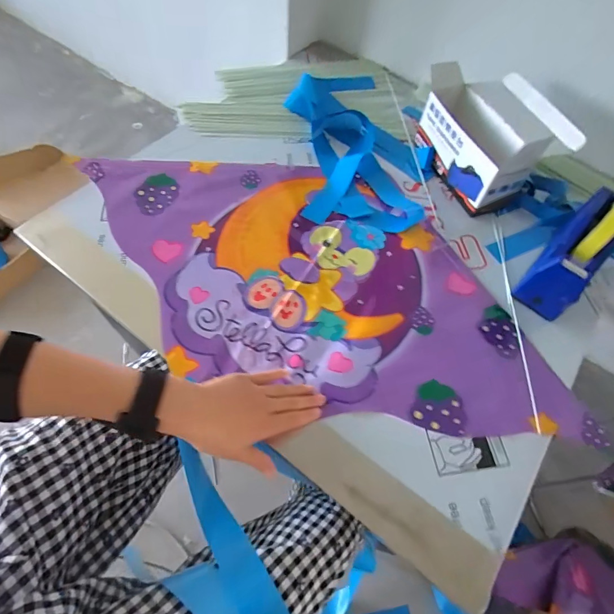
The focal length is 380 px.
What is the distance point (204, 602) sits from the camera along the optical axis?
1.246 ft

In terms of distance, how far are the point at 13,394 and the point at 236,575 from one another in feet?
0.927

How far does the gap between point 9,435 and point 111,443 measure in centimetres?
10.1

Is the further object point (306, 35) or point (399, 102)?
point (306, 35)

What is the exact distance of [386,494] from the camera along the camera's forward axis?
1.410 feet

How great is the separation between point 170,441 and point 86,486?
0.105 m

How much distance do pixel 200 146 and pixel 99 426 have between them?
0.538 metres

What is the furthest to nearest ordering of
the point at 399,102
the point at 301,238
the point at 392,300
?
1. the point at 399,102
2. the point at 301,238
3. the point at 392,300

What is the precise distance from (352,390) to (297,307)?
0.143 metres

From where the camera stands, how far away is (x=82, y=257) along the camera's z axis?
0.585m

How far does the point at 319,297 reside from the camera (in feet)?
1.834

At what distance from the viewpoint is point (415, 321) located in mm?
537

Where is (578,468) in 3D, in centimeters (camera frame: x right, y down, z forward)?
(65.7, 39.2, 91.3)

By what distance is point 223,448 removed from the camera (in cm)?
38.3

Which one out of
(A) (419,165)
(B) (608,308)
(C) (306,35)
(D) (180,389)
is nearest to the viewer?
(D) (180,389)

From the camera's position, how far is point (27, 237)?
0.580 metres

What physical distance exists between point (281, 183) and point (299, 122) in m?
0.148

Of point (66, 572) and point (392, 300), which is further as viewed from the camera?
point (392, 300)

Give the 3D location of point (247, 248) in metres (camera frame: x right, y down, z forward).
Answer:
(-0.098, -0.096, 0.619)

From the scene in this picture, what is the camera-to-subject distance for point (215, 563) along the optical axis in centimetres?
40.3

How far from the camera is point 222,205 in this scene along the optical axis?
634mm

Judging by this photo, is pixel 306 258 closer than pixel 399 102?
Yes

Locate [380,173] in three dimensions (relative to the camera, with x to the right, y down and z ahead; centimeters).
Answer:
(13.3, -24.2, 68.4)
